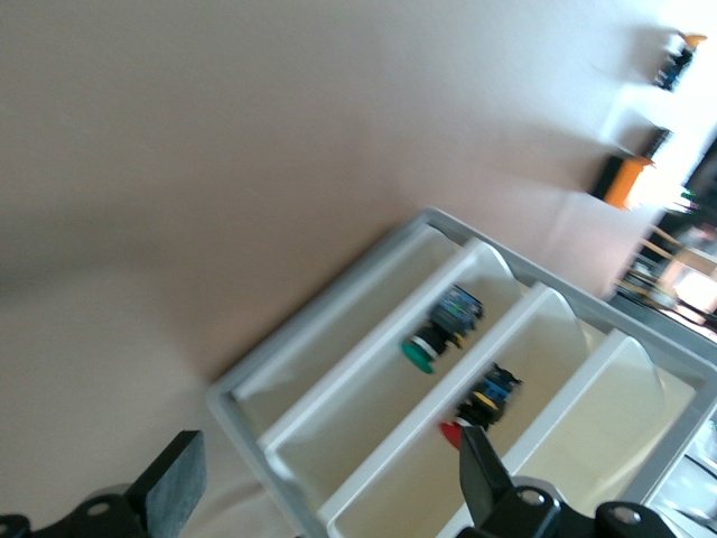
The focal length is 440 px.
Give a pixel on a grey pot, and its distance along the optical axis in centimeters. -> I can't tell, because I don't see any grey pot.
distance camera pixel column 645, row 178
Reply in plain English. -> 73.7 cm, roughly.
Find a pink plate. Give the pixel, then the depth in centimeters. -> This photo doesn't show any pink plate.
distance from pixel column 455, row 65 to pixel column 332, row 337? Reply in plain English. -> Straight line: 26.2 cm.
